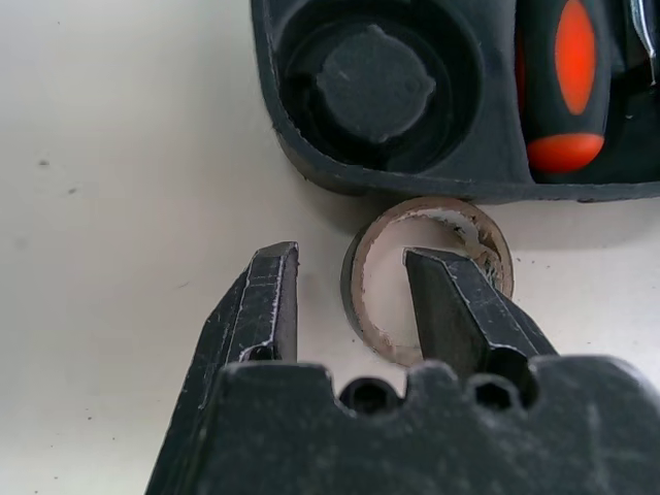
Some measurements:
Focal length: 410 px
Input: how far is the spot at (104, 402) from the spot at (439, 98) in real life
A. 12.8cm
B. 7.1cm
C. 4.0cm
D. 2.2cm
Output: A
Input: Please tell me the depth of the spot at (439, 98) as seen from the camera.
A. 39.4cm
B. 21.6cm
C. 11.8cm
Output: C
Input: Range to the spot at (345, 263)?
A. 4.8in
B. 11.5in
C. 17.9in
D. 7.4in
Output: A
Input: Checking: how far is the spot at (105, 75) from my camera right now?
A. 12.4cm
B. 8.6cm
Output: A
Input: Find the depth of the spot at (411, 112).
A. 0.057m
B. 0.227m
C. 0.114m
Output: C
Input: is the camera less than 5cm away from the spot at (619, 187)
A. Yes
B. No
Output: B
